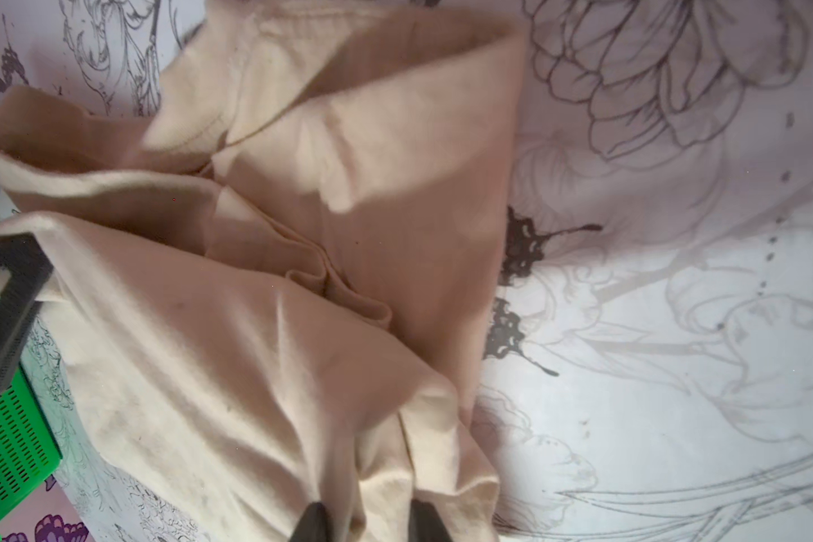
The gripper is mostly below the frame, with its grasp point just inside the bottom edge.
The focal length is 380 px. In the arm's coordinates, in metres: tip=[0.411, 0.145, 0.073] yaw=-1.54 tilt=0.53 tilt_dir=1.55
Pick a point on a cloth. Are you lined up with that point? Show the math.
Cloth: at (269, 233)
Spot straight below the gripper: (423, 444)
Offset right in the image ≈ -0.066 m
Offset up in the image ≈ 0.051 m
Image right, in the arm's axes = (cos(yaw), sin(yaw)) = (cos(-1.54), sin(-1.54)) = (0.031, -1.000)
Image up, in the arm's axes = (-sin(yaw), cos(yaw)) = (1.000, 0.031)
Move = offset right * image right + offset up * image up = -0.066 * (0.031, -1.000) + 0.051 * (1.000, 0.031) = (0.049, 0.068) m
New position = tip + move = (0.411, 0.145) + (0.049, 0.068) = (0.460, 0.213) m
Distance to move = sqrt(0.049^2 + 0.068^2) = 0.084 m
Lined up (within 0.02 m)? 0.084 >= 0.02, so no
